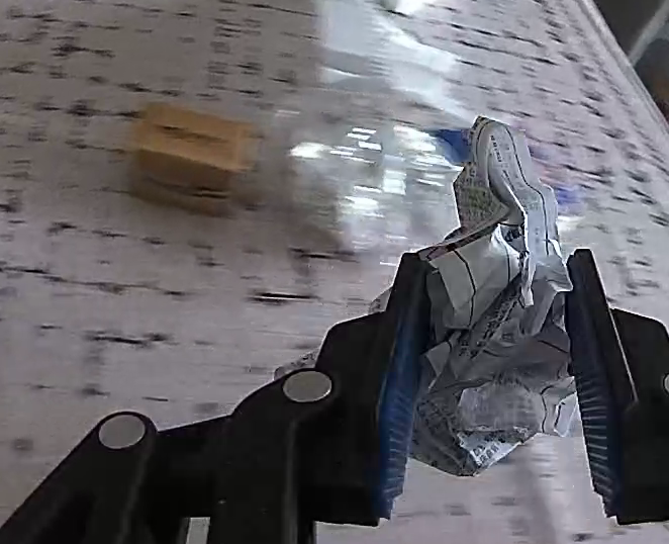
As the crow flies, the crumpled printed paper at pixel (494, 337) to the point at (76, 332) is fifteen centimetres.
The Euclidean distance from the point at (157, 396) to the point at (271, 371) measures four centimetres.
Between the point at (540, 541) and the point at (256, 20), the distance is thirty centimetres.
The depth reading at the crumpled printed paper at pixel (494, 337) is twelve centimetres.
